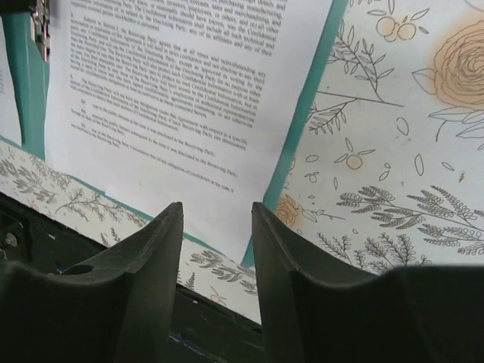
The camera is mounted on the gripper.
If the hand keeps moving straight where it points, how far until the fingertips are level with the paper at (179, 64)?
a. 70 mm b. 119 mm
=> b. 119 mm
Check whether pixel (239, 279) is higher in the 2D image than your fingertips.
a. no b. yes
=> a. no
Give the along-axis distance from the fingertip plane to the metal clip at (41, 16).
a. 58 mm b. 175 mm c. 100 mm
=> b. 175 mm
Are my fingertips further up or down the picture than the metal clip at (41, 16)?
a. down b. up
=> a. down
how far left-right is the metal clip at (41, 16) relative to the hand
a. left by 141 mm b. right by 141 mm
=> a. left by 141 mm
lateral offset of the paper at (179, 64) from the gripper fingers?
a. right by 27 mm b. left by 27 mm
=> b. left by 27 mm
